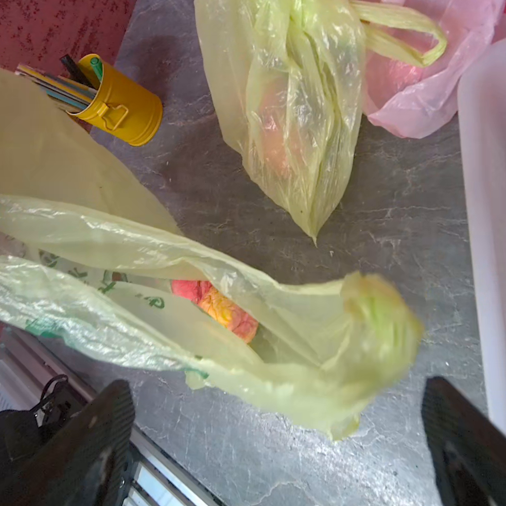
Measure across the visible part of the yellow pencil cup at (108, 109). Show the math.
Physical span ~ 8.5 cm
Endpoints: (96, 126), (130, 78)
Apparent span = sqrt((130 - 96)**2 + (126 - 78)**2) = 59 px
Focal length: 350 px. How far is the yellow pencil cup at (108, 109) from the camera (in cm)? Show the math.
Distance = focal length * physical span / apparent span = 350 * 8.5 / 59 = 50.4 cm
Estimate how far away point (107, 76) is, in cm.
49.9
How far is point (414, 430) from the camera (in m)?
0.320
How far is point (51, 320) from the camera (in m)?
0.215
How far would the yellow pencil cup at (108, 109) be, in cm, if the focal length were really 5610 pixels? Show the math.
Distance = focal length * physical span / apparent span = 5610 * 8.5 / 59 = 808.2 cm
